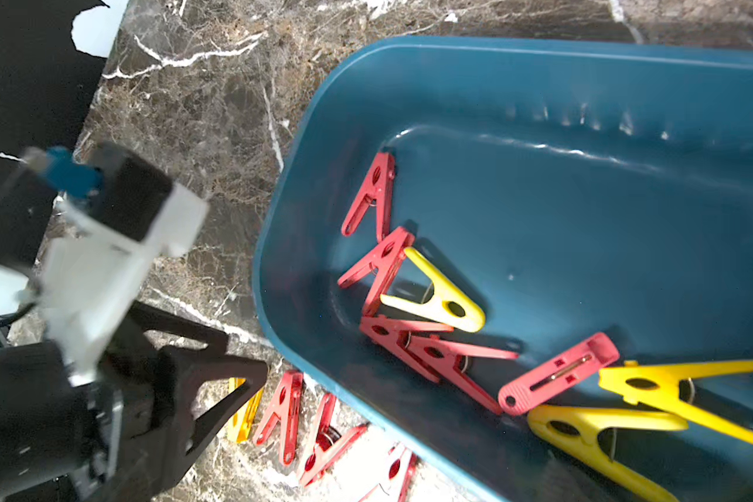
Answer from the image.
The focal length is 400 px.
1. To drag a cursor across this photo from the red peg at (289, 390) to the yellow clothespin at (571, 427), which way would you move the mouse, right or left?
right
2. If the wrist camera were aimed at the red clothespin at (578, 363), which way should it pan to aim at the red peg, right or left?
left
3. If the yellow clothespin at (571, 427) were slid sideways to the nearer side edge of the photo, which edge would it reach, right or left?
right
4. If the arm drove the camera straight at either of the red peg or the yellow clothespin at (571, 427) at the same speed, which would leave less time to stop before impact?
the yellow clothespin
